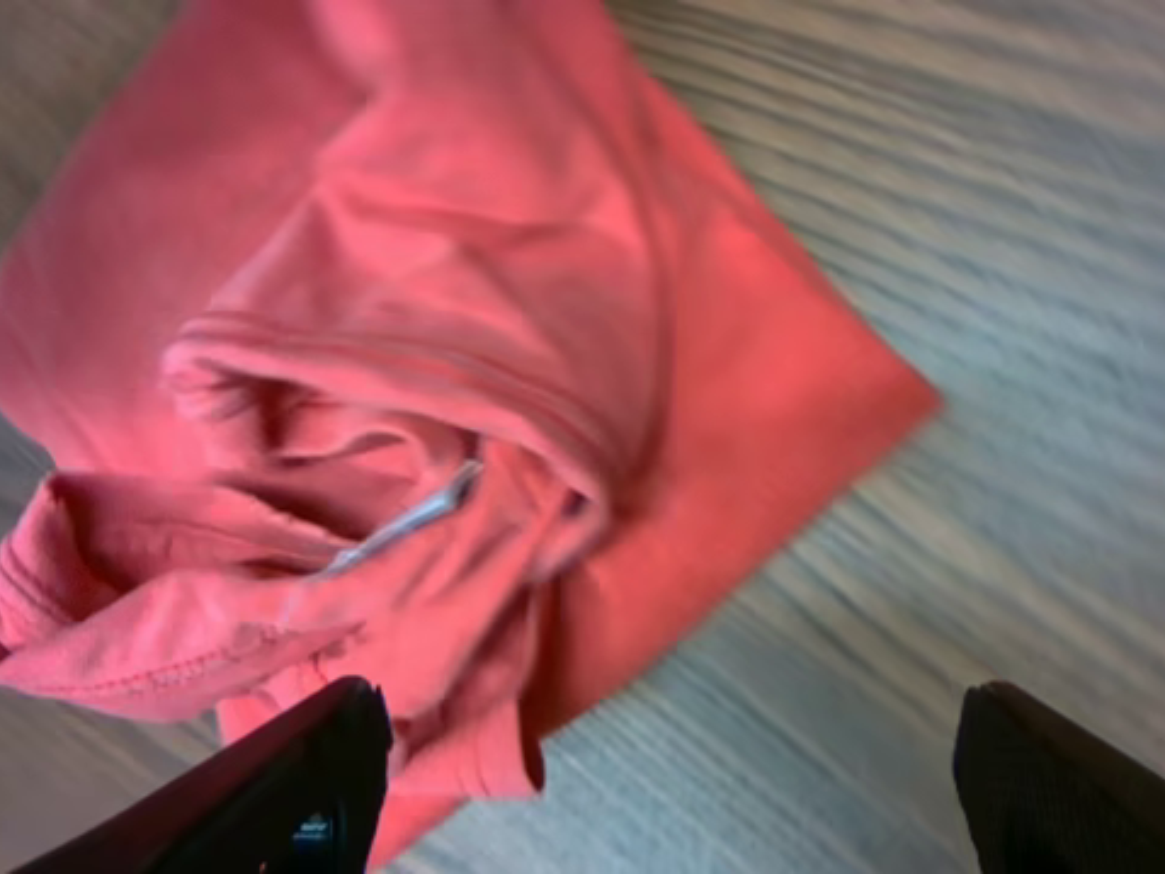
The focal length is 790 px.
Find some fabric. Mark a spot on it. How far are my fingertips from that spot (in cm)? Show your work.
Where the fingertips would meet: pixel (668, 722), depth ≈ 9.5 cm
Fabric: pixel (399, 258), depth ≈ 17.2 cm
Ahead = object depth - fingertip depth = 17.2 - 9.5 = 7.7 cm
Right of the fingertips ≈ -5.9 cm
Down from the fingertips ≈ -7.3 cm
Straight-line distance = √(ahead² + right² + down²) = √(7.7² + (-5.9)² + (-7.3)²) = 12.1 cm
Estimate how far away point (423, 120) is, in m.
0.170
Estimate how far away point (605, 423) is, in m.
0.175
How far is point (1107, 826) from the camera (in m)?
0.064
